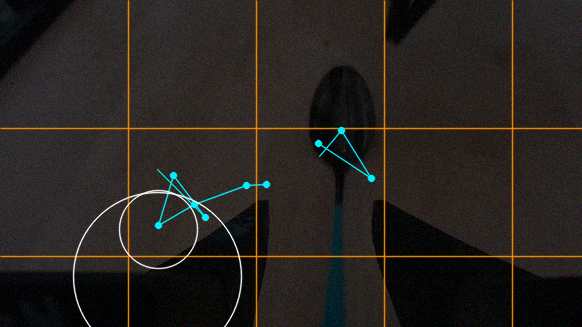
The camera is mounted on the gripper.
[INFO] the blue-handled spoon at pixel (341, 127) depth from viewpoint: 179 mm.
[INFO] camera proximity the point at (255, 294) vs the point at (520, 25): The point at (255, 294).
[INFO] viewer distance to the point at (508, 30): 224 mm.
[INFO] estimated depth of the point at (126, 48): 305 mm.
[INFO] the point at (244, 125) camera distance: 216 mm.
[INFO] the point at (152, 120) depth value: 237 mm.
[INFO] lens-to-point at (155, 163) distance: 211 mm.
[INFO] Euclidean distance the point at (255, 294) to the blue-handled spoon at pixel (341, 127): 122 mm.
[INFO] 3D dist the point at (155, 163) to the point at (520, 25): 294 mm.
